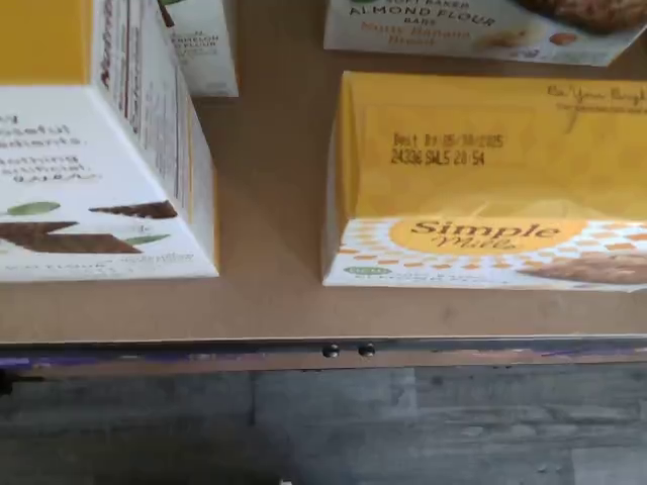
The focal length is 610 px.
The surface at (x=469, y=64) lies at a distance from the surface at (x=325, y=54) of about 7.8 centimeters.
The surface at (x=129, y=288) lies at a distance from the surface at (x=521, y=229) of about 18.8 centimeters.
The surface at (x=10, y=343) lies at a distance from the surface at (x=458, y=247) of about 21.1 centimeters.
Out of the surface at (x=458, y=247) and the surface at (x=129, y=288), the one further from the camera is the surface at (x=129, y=288).
